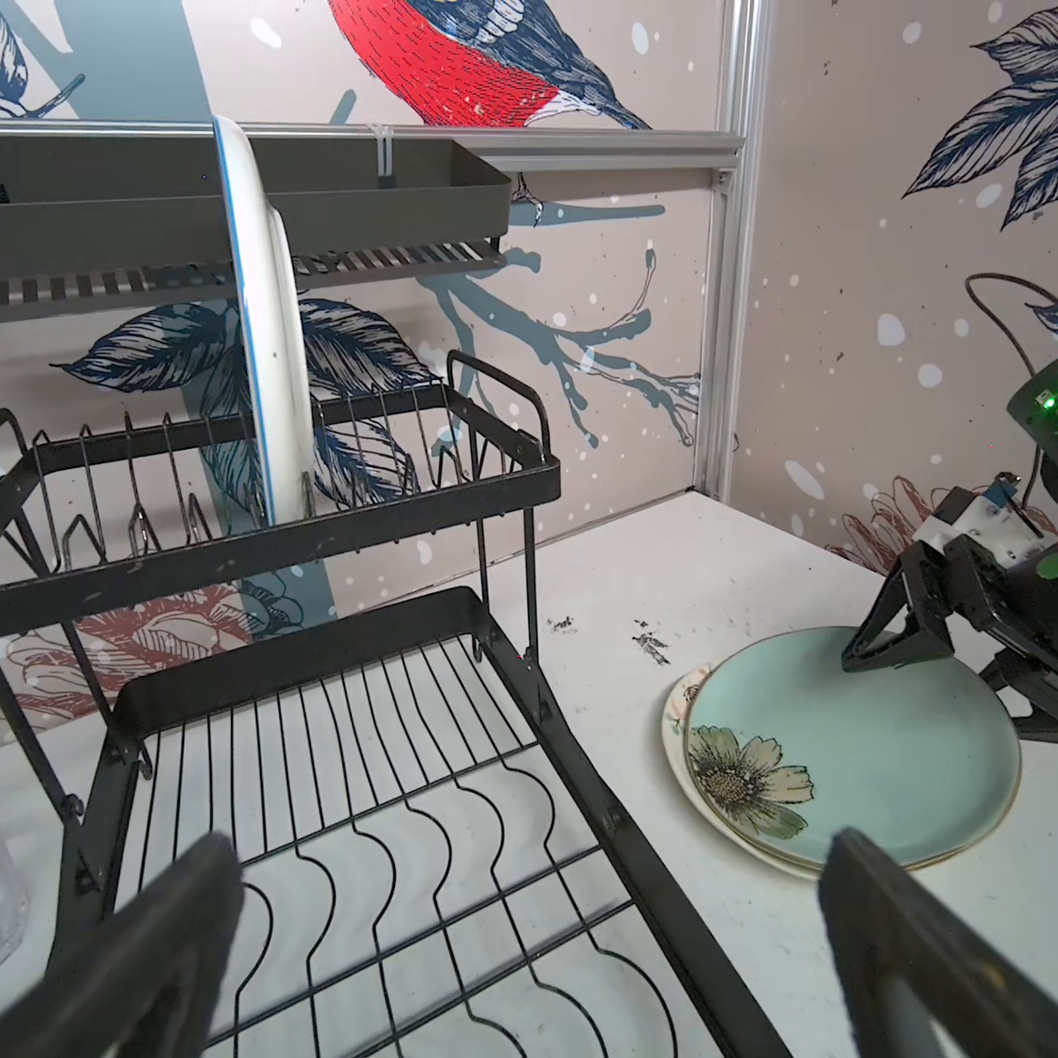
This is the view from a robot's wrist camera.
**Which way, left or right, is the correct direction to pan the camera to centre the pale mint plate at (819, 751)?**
Right

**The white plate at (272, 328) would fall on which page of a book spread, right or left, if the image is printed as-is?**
Left

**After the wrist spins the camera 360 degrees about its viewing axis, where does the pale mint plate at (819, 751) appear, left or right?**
Right

